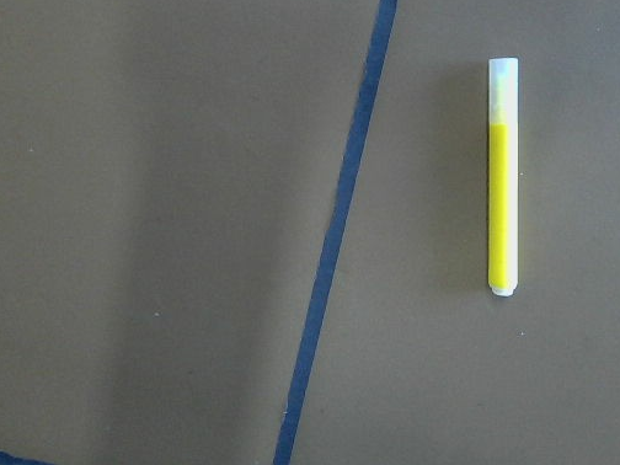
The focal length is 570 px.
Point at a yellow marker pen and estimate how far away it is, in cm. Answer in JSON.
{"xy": [504, 78], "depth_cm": 31.1}
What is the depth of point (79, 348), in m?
0.346
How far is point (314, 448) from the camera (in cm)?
34.8
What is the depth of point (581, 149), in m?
0.321
